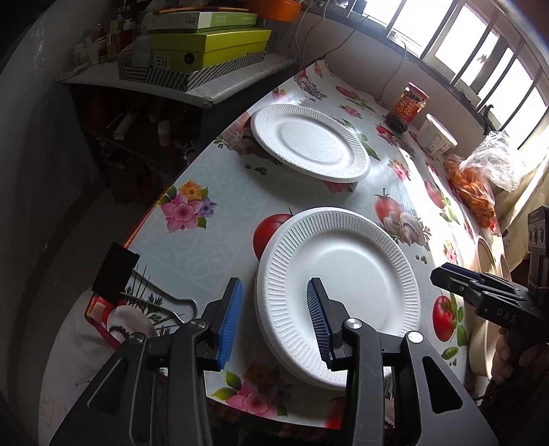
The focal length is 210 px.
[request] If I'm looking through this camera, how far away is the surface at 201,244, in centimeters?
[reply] 17.6 centimeters.
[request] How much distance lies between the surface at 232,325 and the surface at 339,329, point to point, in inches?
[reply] 1.9 inches.
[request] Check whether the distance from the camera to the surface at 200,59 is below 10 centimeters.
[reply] No.
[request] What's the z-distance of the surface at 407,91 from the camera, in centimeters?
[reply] 34.5 centimeters.
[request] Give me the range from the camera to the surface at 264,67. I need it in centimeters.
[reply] 42.8 centimeters.
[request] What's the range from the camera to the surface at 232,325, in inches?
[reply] 3.5 inches.
